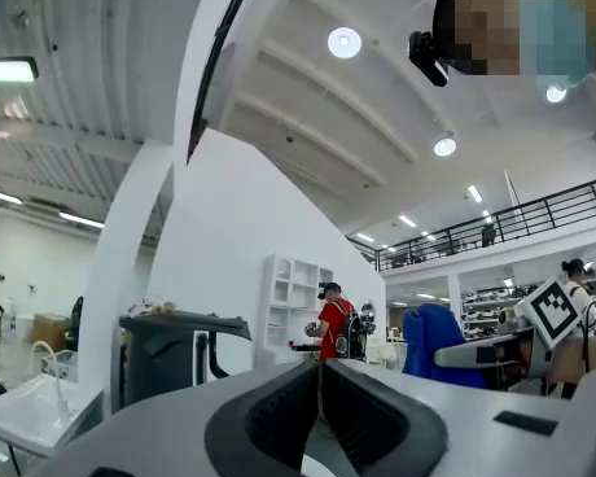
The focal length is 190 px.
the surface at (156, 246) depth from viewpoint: 389.2 cm
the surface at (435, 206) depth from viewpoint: 532.3 cm
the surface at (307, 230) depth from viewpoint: 310.1 cm
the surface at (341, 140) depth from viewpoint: 525.8 cm
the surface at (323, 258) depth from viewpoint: 306.1 cm
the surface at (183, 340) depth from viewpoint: 78.3 cm
